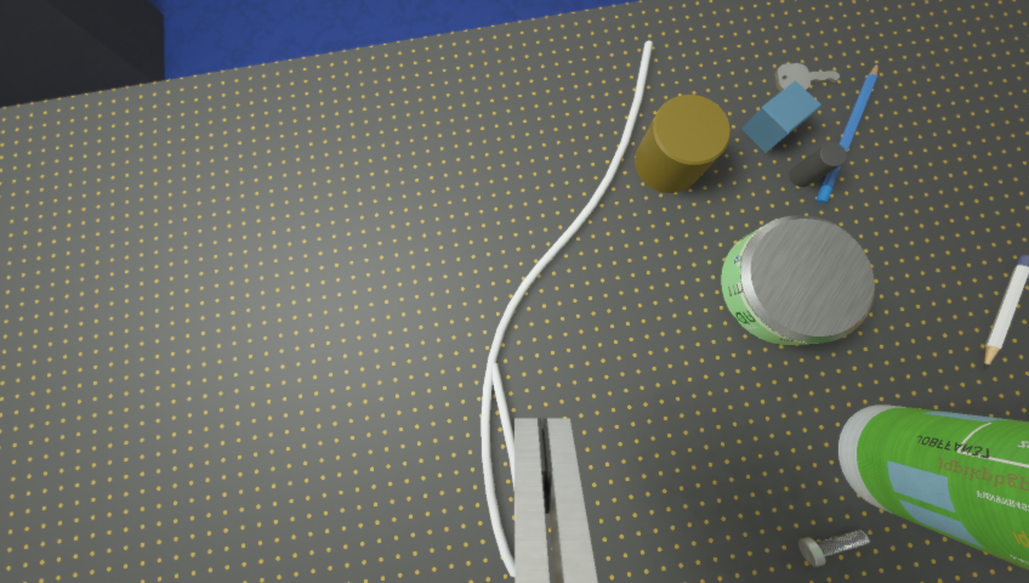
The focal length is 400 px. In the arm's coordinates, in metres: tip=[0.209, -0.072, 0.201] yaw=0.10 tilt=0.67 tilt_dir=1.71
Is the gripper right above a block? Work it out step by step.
Block: at (780, 115)
Where the gripper would land if it went straight down: (532, 398)
Error right in the picture ~ 0.176 m
Error up in the picture ~ 0.194 m
Picture right, in the arm's axes = (cos(yaw), sin(yaw)) = (cos(0.10), sin(0.10)) = (0.995, 0.100)
Picture up, in the arm's axes = (-sin(yaw), cos(yaw)) = (-0.100, 0.995)
Move = error right * picture right + error up * picture up = 0.176 * (0.995, 0.100) + 0.194 * (-0.100, 0.995) = (0.156, 0.211) m
Goal = tip + move = (0.209, -0.072) + (0.156, 0.211) = (0.365, 0.139) m
Distance to move = sqrt(0.156**2 + 0.211**2) = 0.262 m
Lined up (within 0.02 m)? 0.262 >= 0.02, so no
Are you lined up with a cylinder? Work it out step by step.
Cylinder: at (682, 142)
Where the gripper would land if it went straight down: (532, 398)
Error right in the picture ~ 0.099 m
Error up in the picture ~ 0.165 m
Picture right, in the arm's axes = (cos(yaw), sin(yaw)) = (cos(0.10), sin(0.10)) = (0.995, 0.100)
Picture up, in the arm's axes = (-sin(yaw), cos(yaw)) = (-0.100, 0.995)
Move = error right * picture right + error up * picture up = 0.099 * (0.995, 0.100) + 0.165 * (-0.100, 0.995) = (0.082, 0.174) m
Goal = tip + move = (0.209, -0.072) + (0.082, 0.174) = (0.291, 0.102) m
Distance to move = sqrt(0.082**2 + 0.174**2) = 0.192 m
Lined up (within 0.02 m)? 0.192 >= 0.02, so no
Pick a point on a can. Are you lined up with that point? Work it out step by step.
Can: at (799, 282)
Where the gripper would land if it went straight down: (532, 398)
Error right in the picture ~ 0.170 m
Error up in the picture ~ 0.074 m
Picture right, in the arm's axes = (cos(yaw), sin(yaw)) = (cos(0.10), sin(0.10)) = (0.995, 0.100)
Picture up, in the arm's axes = (-sin(yaw), cos(yaw)) = (-0.100, 0.995)
Move = error right * picture right + error up * picture up = 0.170 * (0.995, 0.100) + 0.074 * (-0.100, 0.995) = (0.162, 0.091) m
Goal = tip + move = (0.209, -0.072) + (0.162, 0.091) = (0.371, 0.019) m
Distance to move = sqrt(0.162**2 + 0.091**2) = 0.186 m
Lined up (within 0.02 m)? 0.186 >= 0.02, so no
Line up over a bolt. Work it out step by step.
Bolt: at (830, 545)
Where the gripper would land if it went straight down: (532, 398)
Error right in the picture ~ 0.186 m
Error up in the picture ~ -0.090 m
Picture right, in the arm's axes = (cos(yaw), sin(yaw)) = (cos(0.10), sin(0.10)) = (0.995, 0.100)
Picture up, in the arm's axes = (-sin(yaw), cos(yaw)) = (-0.100, 0.995)
Move = error right * picture right + error up * picture up = 0.186 * (0.995, 0.100) + (-0.090) * (-0.100, 0.995) = (0.194, -0.071) m
Goal = tip + move = (0.209, -0.072) + (0.194, -0.071) = (0.403, -0.143) m
Distance to move = sqrt(0.194**2 + (-0.071)**2) = 0.207 m
Lined up already (within 0.02 m)? 0.207 >= 0.02, so no
